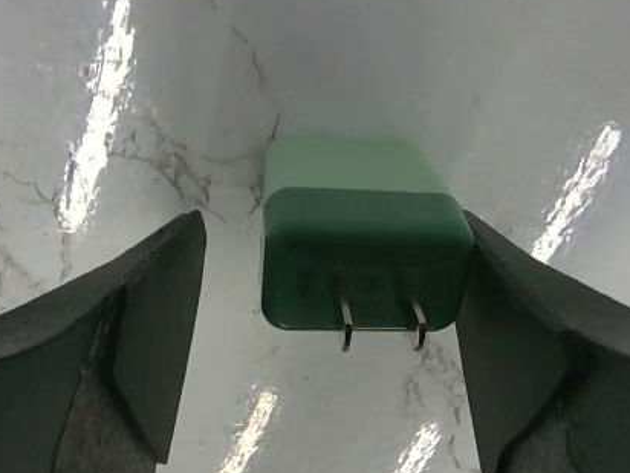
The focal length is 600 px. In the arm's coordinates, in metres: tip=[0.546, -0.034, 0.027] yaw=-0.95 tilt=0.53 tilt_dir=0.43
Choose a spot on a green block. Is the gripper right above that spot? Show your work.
Green block: pixel (363, 225)
Where the gripper would land: (323, 227)
Error right in the picture ≈ 0.004 m
Error up in the picture ≈ 0.018 m
Picture right, in the arm's axes = (cos(yaw), sin(yaw)) = (cos(-0.95), sin(-0.95)) = (0.582, -0.813)
Picture up, in the arm's axes = (-sin(yaw), cos(yaw)) = (0.813, 0.582)
Move = error right · picture right + error up · picture up = 0.004 · (0.582, -0.813) + 0.018 · (0.813, 0.582) = (0.017, 0.007) m
Target = tip + move = (0.546, -0.034) + (0.017, 0.007) = (0.563, -0.027) m
Distance to move = √(0.017² + 0.007²) = 0.018 m
Lined up (within 0.02 m)? 0.018 < 0.02, so yes
